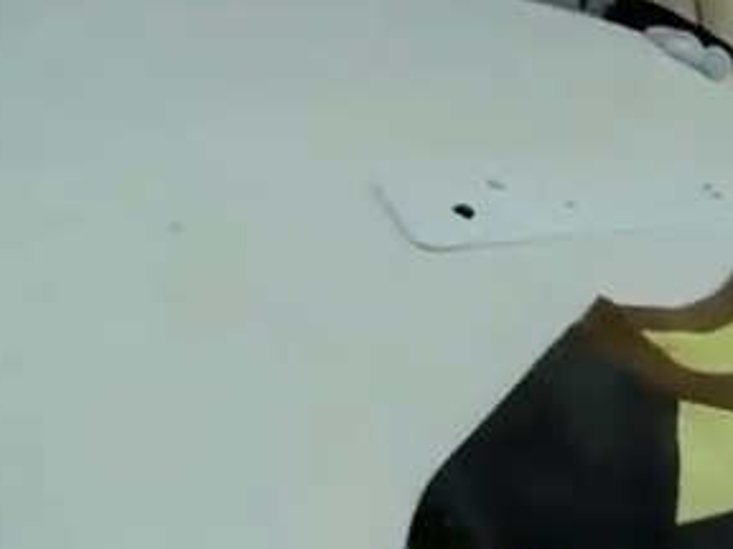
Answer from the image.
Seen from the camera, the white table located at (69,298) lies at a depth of 16.3 cm.
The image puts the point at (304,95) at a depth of 30.7 cm.
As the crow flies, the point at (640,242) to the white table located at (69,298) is 25.4 cm.
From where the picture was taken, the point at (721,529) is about 12.3 cm away.
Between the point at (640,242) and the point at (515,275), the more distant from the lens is the point at (640,242).
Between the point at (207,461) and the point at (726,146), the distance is 53.2 cm.
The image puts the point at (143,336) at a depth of 15.7 cm.
